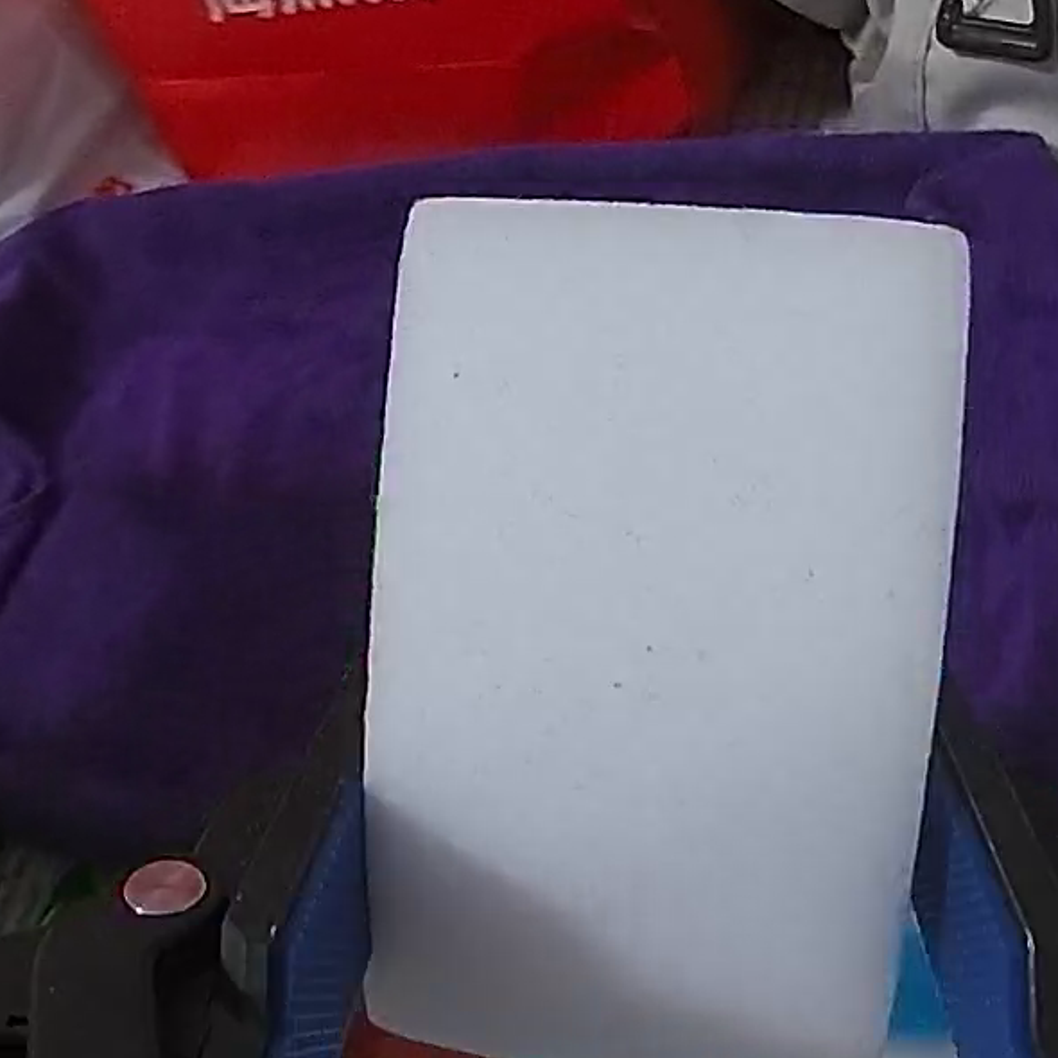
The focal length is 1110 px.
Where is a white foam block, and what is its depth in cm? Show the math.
Position in the image: (659, 612)
Edge pixels: (370, 621), (942, 667)
Apparent size = sqrt((942 - 370)^2 + (667 - 621)^2) = 574 px
Physical size ≈ 4.9 cm
Distance = focal length * physical size / apparent size = 1110 * 4.9 / 574 = 9.5 cm
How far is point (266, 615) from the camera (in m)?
0.27
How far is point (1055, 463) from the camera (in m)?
0.22
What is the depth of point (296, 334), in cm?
34.0
